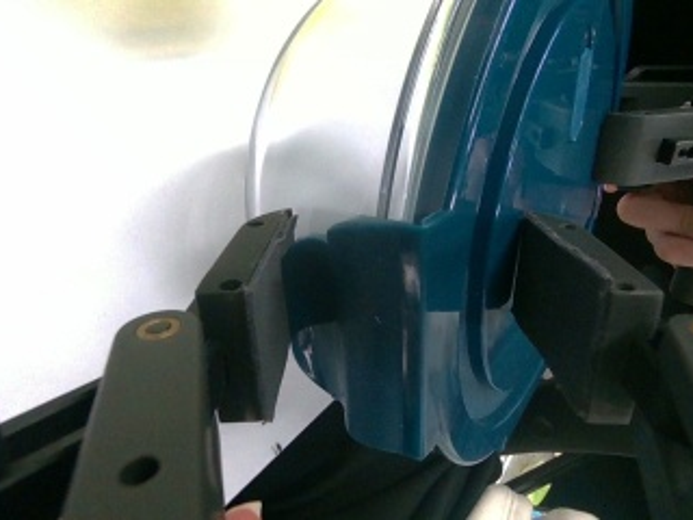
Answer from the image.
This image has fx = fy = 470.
1. Looking at this photo, what's the depth of the point at 107,37?
15.0 cm
2. Tell me which of the point at 282,406 and the point at 128,245 is more distant from the lens.
the point at 282,406
3. Measure the straight-line distance from the point at 107,37 to the point at 122,102.
2.1 cm
4. For this image, determine the depth of the point at 122,102.
14.9 cm
5. Find the depth of the point at 161,447.
5.5 cm
6. In terms of distance from the camera, does the point at 170,388 exceed the point at 105,105? True or false?
false
7. How far off is the point at 128,245 from the point at 170,388?
8.9 cm
8. Checking: how far is the point at 161,447 from the point at 105,105?
12.4 cm
